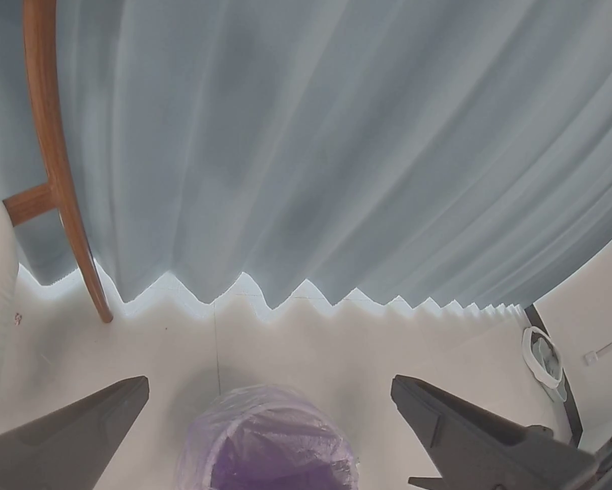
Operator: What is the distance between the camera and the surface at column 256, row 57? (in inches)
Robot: 10.4 inches
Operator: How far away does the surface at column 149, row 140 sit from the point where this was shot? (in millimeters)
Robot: 296 millimeters
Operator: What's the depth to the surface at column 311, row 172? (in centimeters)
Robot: 48.9 centimeters
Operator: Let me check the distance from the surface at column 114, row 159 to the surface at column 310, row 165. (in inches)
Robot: 13.0 inches
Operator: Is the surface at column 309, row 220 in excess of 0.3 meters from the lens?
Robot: Yes
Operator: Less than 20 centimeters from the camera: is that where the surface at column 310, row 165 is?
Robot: No
